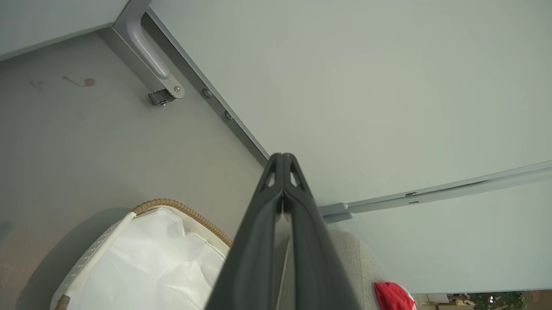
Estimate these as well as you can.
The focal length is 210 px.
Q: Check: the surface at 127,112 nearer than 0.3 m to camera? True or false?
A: False.
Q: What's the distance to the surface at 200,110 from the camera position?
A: 0.670 m.
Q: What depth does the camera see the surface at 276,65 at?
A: Maybe 0.556 m.
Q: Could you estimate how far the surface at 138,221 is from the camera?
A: The camera is 0.341 m from the surface at 138,221.
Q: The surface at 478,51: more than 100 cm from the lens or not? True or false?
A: False.
